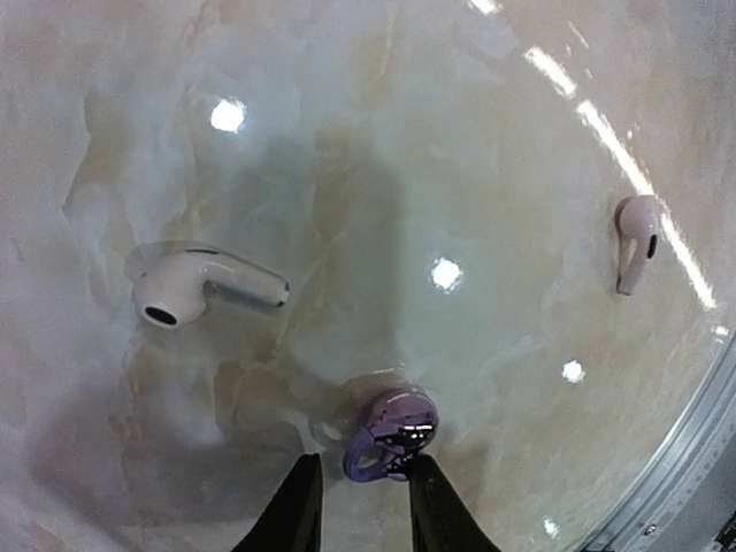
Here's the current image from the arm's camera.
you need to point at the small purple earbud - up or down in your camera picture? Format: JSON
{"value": "up"}
